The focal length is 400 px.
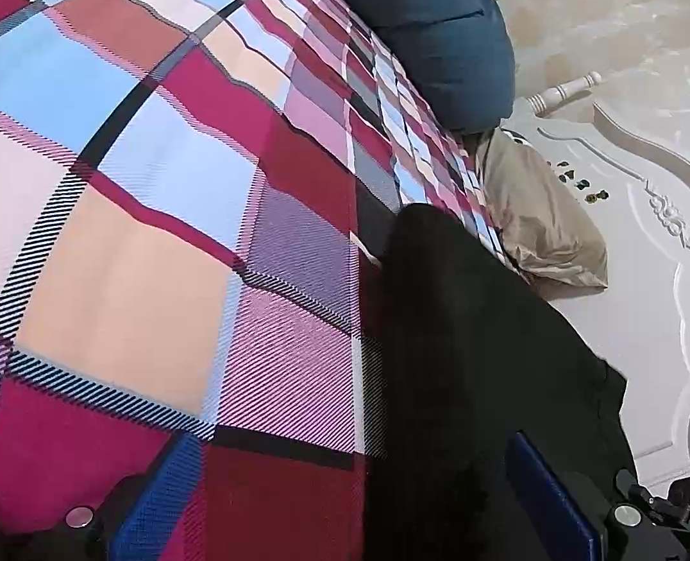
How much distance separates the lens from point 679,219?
0.752 meters

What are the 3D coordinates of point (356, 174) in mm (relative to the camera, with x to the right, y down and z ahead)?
(8, -75, 273)

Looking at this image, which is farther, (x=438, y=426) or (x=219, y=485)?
(x=438, y=426)

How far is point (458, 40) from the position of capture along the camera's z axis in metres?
0.687

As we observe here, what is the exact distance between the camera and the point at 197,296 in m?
0.122

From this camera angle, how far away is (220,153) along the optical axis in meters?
0.160

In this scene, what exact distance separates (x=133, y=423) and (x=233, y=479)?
0.036 m

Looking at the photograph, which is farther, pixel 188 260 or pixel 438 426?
pixel 438 426

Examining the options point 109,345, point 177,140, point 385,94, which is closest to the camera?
point 109,345

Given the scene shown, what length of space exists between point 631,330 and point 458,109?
63.0 cm

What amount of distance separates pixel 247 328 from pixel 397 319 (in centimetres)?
8.3

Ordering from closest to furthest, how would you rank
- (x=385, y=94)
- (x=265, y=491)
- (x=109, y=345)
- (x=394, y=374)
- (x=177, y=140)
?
(x=109, y=345) < (x=265, y=491) < (x=177, y=140) < (x=394, y=374) < (x=385, y=94)

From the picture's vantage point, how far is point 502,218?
73.9 centimetres

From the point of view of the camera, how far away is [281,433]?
0.127 m

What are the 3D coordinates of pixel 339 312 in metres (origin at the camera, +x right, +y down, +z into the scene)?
(-0.003, 0.015, 0.184)

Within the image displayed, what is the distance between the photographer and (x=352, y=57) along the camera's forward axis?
1.494 ft

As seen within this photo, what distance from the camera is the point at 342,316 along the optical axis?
0.185 metres

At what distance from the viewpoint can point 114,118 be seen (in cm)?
11.7

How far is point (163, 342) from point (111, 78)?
0.354 ft

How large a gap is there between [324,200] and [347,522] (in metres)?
0.164

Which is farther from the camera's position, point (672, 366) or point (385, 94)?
point (672, 366)

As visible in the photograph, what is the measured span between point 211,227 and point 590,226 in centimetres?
92.7

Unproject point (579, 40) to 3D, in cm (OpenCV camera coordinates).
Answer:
(94.2, -102.6, 119.0)
